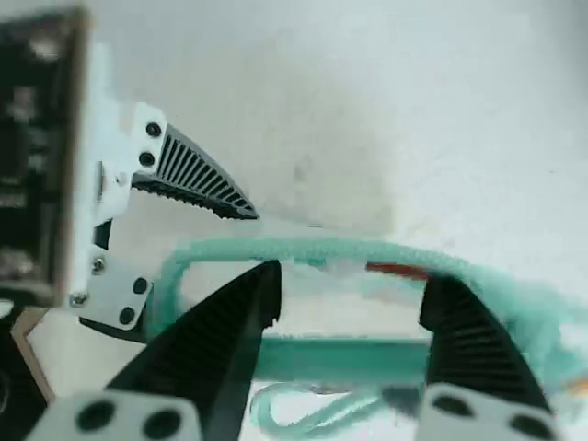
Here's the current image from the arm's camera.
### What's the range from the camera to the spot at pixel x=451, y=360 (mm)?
It's 88mm away.

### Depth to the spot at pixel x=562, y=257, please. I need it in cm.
About 36.0cm.

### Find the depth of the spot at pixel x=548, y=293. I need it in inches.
That's 13.9in.

